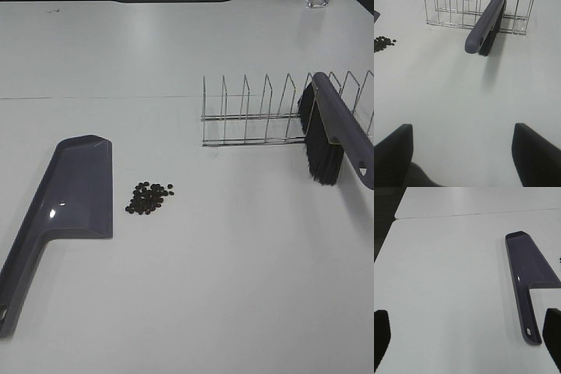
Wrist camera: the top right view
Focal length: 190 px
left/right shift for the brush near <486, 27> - 4.8 cm to the right
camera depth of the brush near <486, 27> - 35.8 cm
